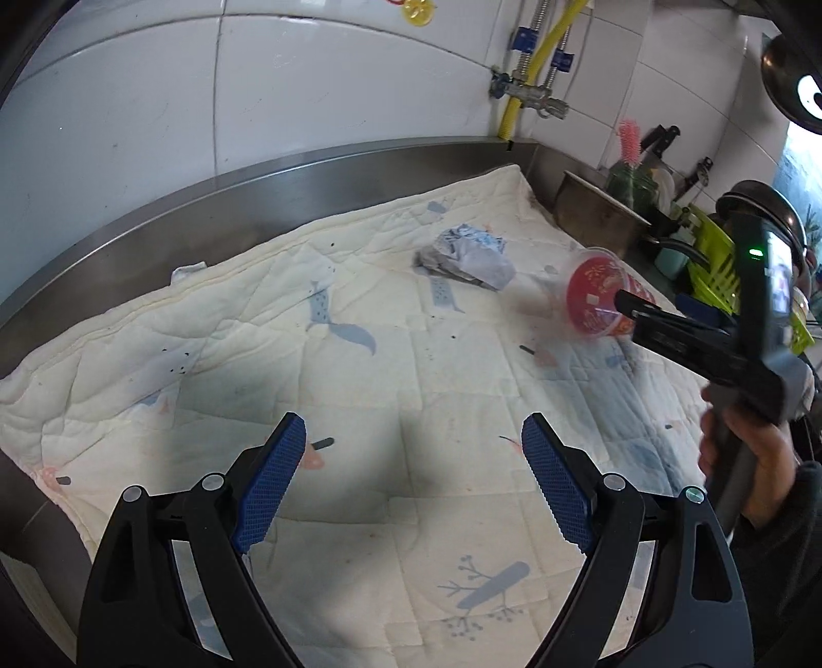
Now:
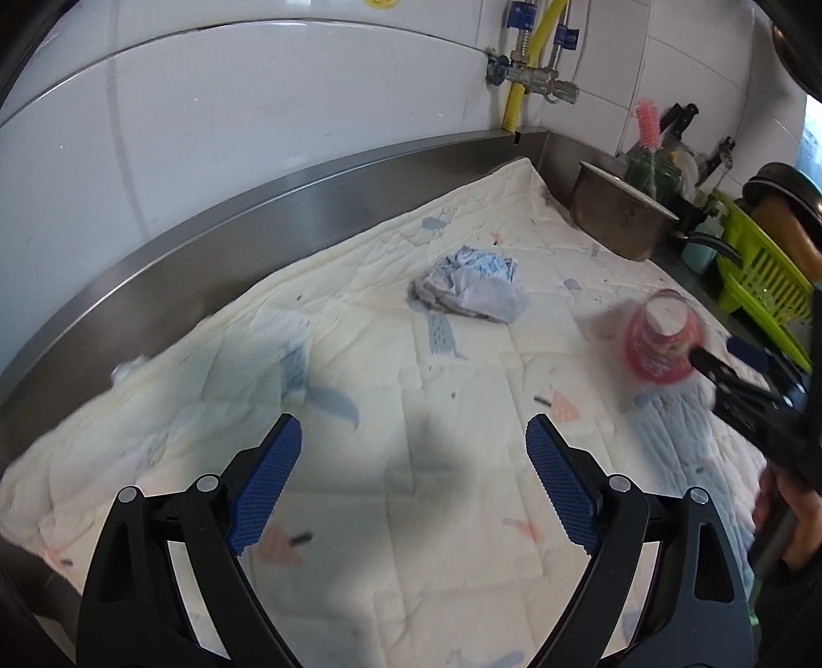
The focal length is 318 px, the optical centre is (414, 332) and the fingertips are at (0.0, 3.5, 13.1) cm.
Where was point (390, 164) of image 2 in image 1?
[405, 153]
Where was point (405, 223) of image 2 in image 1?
[415, 203]
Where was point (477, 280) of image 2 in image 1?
[474, 249]
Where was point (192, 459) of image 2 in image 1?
[225, 372]
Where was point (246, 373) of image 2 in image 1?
[282, 301]
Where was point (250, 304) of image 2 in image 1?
[295, 240]
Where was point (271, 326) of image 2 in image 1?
[307, 263]
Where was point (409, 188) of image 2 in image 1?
[420, 175]
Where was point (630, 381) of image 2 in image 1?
[601, 345]
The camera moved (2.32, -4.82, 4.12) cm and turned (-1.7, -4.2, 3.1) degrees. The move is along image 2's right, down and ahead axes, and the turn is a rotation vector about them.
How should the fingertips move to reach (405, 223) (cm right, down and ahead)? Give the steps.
Match in image 1: (415, 203)
Lens distortion: too large to triangulate
Depth ~ 26.4 cm
Right of the camera ~ -0.7 cm
Down from the camera ~ -9.4 cm
Offset = (right, down, depth) - fingertips = (-0.7, -9.4, 26.4) - (0.0, 3.5, 13.1) = (-0.7, -12.9, 13.3) cm
Would the fingertips close on that exact spot? no
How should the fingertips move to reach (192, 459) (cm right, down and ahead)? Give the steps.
Match in image 1: (225, 372)
Lens distortion: too large to triangulate
Depth ~ 14.5 cm
Right of the camera ~ -13.3 cm
Down from the camera ~ 7.6 cm
Offset = (right, down, depth) - fingertips = (-13.3, 7.6, 14.5) - (0.0, 3.5, 13.1) = (-13.3, 4.1, 1.4) cm
Would the fingertips close on that exact spot? no
